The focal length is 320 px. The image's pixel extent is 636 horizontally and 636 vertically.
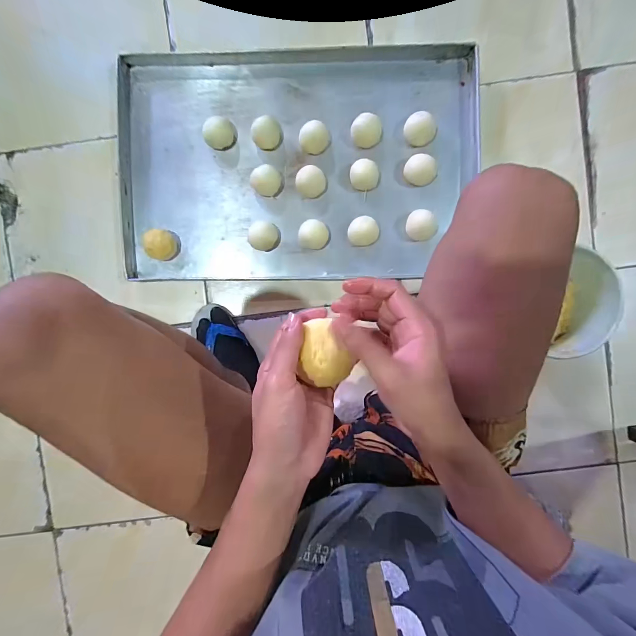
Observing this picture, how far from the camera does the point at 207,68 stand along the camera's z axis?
661mm

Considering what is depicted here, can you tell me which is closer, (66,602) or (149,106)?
(149,106)

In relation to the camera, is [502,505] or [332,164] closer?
[502,505]

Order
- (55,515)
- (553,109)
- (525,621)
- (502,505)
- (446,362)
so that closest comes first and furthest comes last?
1. (525,621)
2. (502,505)
3. (446,362)
4. (553,109)
5. (55,515)

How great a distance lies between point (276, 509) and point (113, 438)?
0.134m

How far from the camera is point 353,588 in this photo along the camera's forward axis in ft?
0.739

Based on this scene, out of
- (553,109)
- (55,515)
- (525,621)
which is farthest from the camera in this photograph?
(55,515)

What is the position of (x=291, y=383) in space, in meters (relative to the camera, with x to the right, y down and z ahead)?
(-0.020, 0.050, 0.240)

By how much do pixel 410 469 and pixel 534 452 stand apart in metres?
0.462

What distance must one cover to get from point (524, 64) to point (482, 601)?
35.62 inches

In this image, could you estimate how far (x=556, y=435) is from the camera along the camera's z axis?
747 mm

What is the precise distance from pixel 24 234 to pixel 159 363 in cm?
67.4

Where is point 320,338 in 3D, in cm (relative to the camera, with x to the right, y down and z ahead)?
(0.2, 1.6, 25.6)

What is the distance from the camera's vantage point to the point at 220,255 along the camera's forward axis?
2.170ft

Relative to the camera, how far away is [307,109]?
0.649 meters

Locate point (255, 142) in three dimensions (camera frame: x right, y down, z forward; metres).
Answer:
(-0.126, -0.355, 0.645)

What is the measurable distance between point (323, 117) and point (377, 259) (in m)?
0.307

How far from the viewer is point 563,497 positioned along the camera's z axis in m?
0.695

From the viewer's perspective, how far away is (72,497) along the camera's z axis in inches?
27.24

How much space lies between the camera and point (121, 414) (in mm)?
240

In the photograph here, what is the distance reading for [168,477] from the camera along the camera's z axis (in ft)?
0.887

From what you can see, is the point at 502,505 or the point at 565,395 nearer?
the point at 502,505

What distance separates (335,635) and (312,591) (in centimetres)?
3.0
